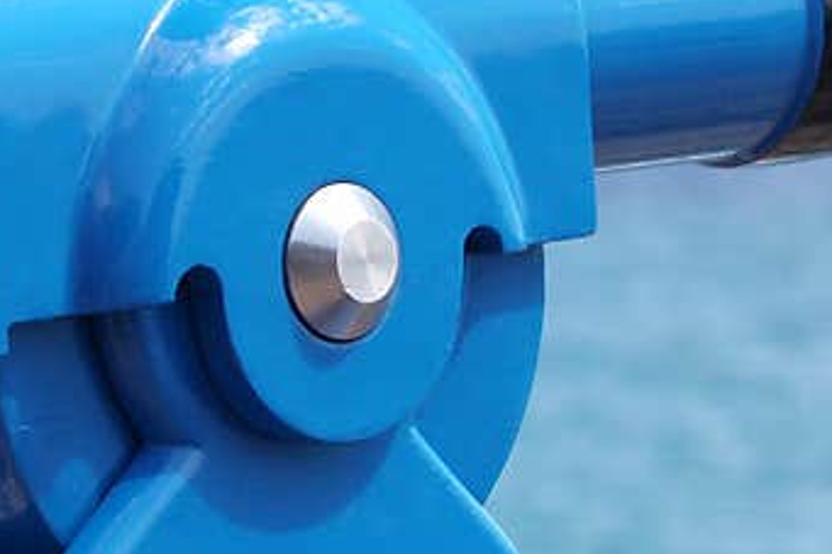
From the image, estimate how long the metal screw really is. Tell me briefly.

The length of the metal screw is about 0.05 meters.

